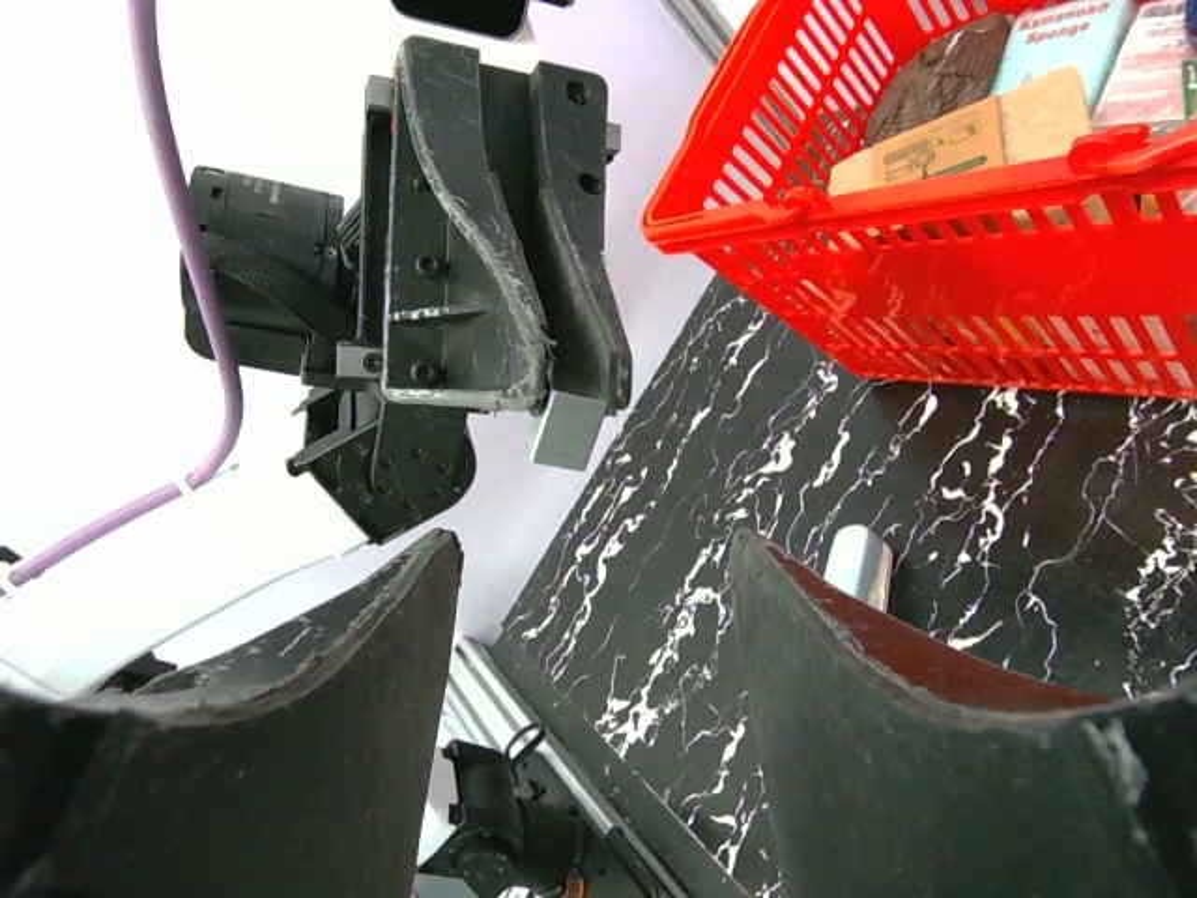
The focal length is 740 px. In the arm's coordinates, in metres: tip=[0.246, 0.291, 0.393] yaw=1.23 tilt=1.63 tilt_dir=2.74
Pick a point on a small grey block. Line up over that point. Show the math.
Small grey block: at (567, 434)
Spot straight below the gripper: below the picture
Offset right in the picture ≈ 0.006 m
Offset up in the picture ≈ 0.020 m
Picture right, in the arm's axes = (cos(yaw), sin(yaw)) = (cos(1.23), sin(1.23)) = (0.334, 0.942)
Picture up, in the arm's axes = (-sin(yaw), cos(yaw)) = (-0.942, 0.334)
Move = offset right × picture right + offset up × picture up = 0.006 × (0.334, 0.942) + 0.020 × (-0.942, 0.334) = (-0.017, 0.012) m
Target = tip + move = (0.246, 0.291) + (-0.017, 0.012) = (0.229, 0.303) m
Length of the move = √((-0.017)² + 0.012²) = 0.021 m
Already lined up (within 0.02 m)? 0.021 ≥ 0.02, so no
